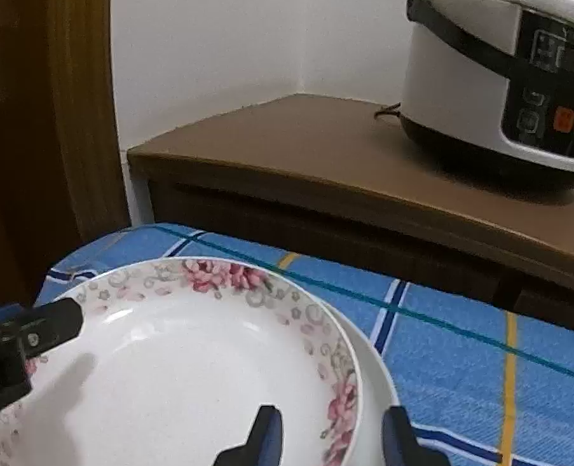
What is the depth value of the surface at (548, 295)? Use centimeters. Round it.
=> 24 centimeters
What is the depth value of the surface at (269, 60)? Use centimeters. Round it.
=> 57 centimeters
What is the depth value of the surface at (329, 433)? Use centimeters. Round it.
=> 14 centimeters
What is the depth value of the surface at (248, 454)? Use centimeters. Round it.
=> 8 centimeters
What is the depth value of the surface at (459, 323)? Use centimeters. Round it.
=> 22 centimeters
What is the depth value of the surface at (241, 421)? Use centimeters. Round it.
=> 16 centimeters
